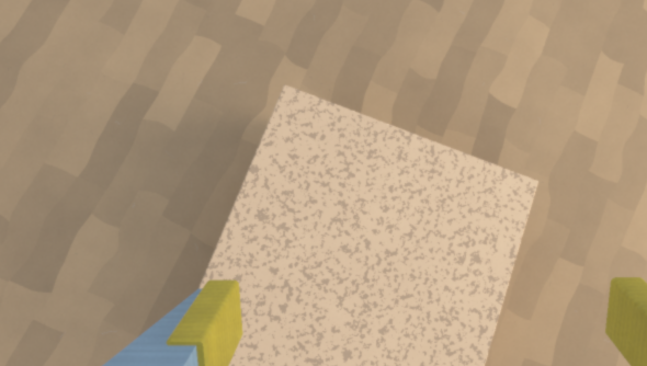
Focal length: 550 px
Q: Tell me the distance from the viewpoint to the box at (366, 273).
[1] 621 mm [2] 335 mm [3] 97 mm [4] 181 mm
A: 2
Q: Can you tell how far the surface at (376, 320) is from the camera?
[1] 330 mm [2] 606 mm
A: 1
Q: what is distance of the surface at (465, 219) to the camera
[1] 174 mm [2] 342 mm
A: 2
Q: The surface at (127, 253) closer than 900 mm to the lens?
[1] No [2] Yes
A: 2
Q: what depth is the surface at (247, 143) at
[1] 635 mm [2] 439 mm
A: 2
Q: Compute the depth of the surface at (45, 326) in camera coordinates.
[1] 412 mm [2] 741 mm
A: 1
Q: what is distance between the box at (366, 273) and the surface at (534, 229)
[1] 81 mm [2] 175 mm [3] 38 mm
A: 2
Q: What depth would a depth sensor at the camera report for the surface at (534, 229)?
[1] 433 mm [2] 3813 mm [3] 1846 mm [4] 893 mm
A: 1
